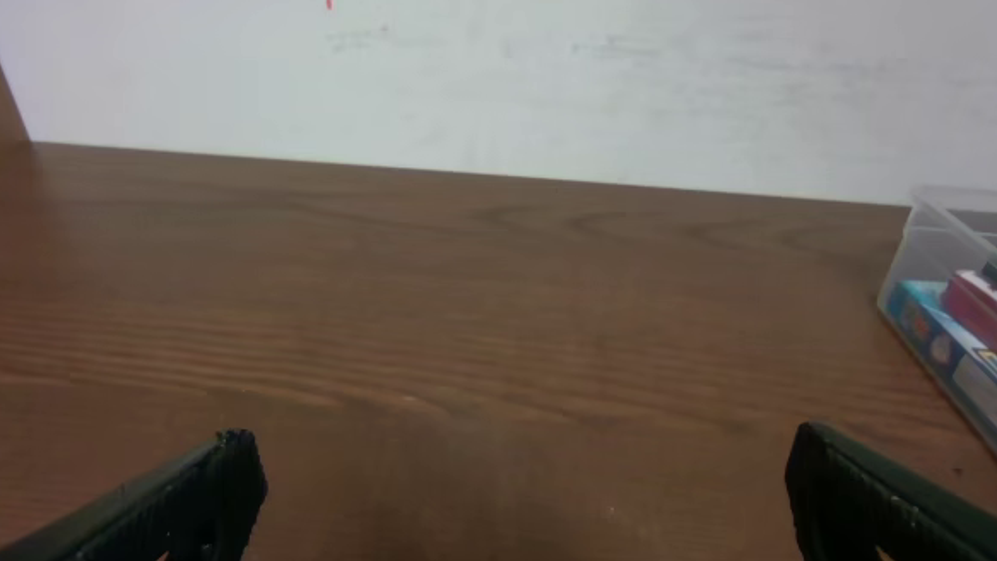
fingertips to the container at (965, 301) = 0.398 m
